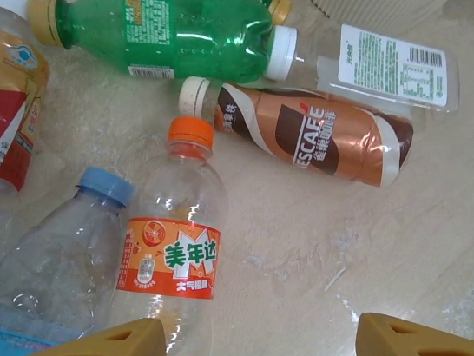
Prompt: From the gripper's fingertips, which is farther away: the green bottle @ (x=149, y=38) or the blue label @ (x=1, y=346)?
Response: green bottle

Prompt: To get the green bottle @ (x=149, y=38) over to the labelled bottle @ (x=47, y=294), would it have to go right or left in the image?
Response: left

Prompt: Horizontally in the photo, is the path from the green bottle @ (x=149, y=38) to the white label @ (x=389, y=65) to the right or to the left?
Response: right

